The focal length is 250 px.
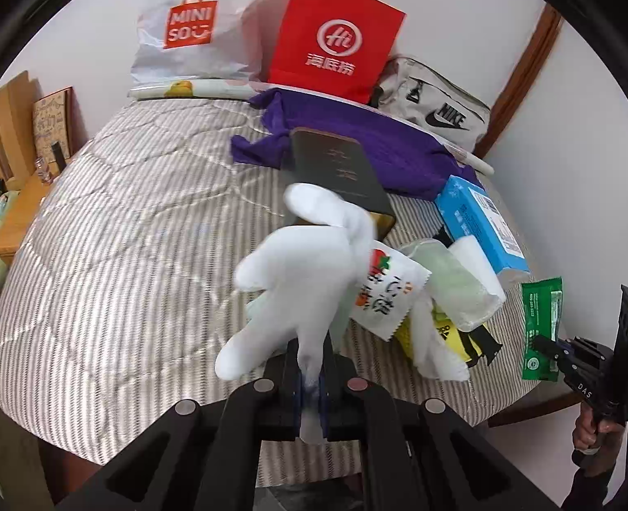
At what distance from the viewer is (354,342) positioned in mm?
186

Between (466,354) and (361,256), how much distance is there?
15.6cm

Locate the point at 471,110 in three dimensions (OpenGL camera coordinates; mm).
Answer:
(412, 388, -483)

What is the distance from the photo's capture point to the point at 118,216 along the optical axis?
0.602 feet

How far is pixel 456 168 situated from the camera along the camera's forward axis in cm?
39.6

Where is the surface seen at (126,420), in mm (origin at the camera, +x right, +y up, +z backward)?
(-121, -104, -101)

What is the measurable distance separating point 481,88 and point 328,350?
0.912 m

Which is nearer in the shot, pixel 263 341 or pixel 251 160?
pixel 263 341

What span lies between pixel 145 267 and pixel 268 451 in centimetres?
16.2

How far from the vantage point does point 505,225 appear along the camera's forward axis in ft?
0.940

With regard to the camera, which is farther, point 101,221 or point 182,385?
point 101,221

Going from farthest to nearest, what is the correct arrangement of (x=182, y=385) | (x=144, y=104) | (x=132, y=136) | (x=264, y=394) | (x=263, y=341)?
(x=144, y=104) → (x=132, y=136) → (x=182, y=385) → (x=263, y=341) → (x=264, y=394)

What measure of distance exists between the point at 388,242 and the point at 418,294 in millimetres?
101

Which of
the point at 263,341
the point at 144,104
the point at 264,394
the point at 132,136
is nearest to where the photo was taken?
the point at 264,394

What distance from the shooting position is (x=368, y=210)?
7.16 inches

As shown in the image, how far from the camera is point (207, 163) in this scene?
0.259 meters

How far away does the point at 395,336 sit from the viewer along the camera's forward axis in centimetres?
19.7

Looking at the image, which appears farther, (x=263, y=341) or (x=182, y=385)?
(x=182, y=385)

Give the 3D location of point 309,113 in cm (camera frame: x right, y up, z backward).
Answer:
(-0.7, 25.0, -39.1)

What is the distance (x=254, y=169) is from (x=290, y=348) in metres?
0.230

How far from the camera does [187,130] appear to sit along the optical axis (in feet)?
0.953

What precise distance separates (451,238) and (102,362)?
15.93 inches

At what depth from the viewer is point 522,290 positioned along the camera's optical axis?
1.050 ft
